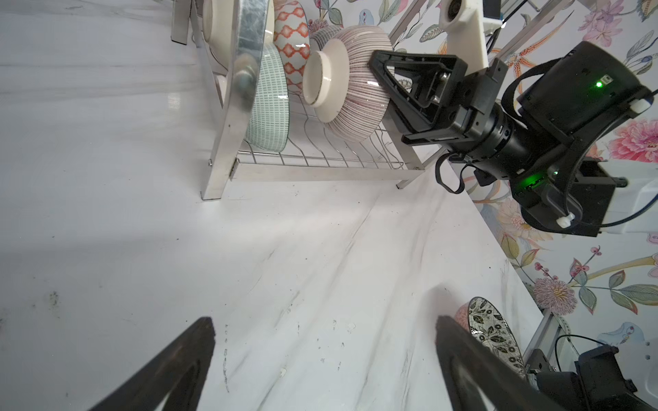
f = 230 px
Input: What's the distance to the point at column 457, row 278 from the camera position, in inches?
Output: 18.0 in
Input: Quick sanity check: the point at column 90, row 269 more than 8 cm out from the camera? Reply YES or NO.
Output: YES
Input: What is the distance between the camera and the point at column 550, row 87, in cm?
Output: 21.3 cm
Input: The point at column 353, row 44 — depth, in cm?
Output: 22.2 cm
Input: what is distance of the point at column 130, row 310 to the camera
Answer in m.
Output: 0.185 m
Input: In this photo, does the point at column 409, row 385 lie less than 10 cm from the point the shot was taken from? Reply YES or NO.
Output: NO
